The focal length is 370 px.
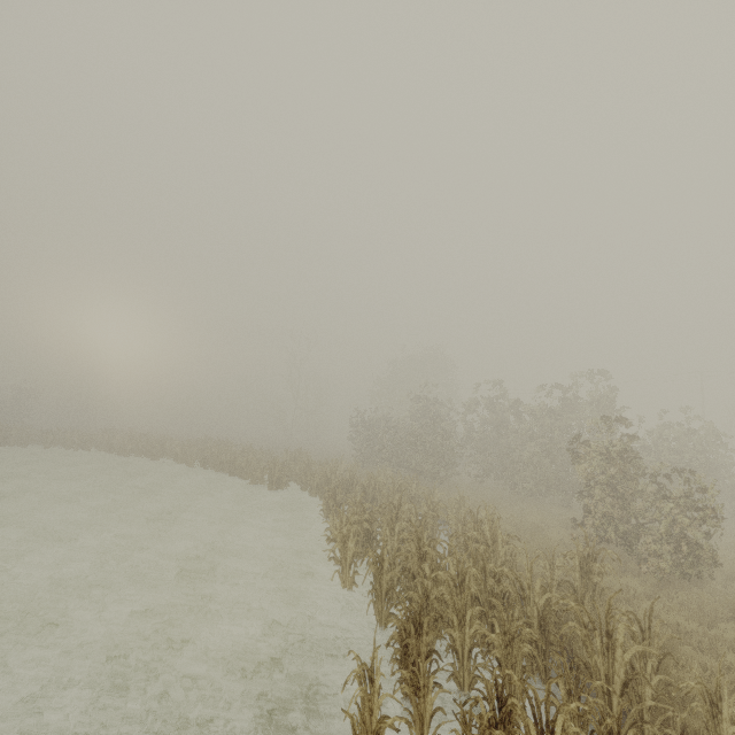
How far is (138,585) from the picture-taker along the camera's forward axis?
9242 millimetres

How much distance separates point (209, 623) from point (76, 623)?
2586mm

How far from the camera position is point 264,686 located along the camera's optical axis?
5.99m

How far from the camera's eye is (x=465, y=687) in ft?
18.2

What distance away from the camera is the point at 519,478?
20.7 m

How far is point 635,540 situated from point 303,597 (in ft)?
30.4

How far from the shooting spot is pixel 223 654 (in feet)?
22.5

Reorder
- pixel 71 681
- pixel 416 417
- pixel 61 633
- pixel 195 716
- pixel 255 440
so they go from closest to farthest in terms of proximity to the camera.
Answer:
1. pixel 195 716
2. pixel 71 681
3. pixel 61 633
4. pixel 416 417
5. pixel 255 440

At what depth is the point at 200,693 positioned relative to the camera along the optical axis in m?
5.86

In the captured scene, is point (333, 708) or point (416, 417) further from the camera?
point (416, 417)

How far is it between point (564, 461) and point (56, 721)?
65.7ft

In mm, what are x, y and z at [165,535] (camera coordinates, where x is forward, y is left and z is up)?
(12977, 7117, -5941)

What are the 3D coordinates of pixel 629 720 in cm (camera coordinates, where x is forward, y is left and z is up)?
(451, -322, -433)

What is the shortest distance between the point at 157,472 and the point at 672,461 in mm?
29670

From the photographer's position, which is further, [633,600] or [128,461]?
[128,461]

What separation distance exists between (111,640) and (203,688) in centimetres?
245

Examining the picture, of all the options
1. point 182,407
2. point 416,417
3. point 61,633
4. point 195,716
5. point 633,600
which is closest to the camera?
point 195,716

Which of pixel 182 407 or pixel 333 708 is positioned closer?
pixel 333 708

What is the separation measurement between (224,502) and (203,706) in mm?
13791

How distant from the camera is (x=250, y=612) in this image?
832 cm

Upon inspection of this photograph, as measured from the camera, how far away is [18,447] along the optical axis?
94.9 feet

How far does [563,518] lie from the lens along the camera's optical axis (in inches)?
589
